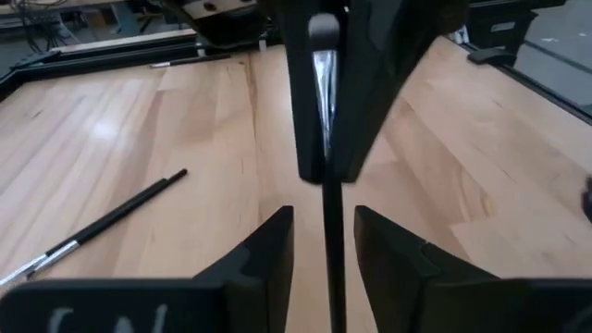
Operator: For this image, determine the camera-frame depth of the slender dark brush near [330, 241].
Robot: 0.088m.
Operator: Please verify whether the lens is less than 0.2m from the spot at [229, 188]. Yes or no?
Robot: No.
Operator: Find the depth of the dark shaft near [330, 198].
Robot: 0.085m.
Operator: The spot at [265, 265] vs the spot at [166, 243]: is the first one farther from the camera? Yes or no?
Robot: No.
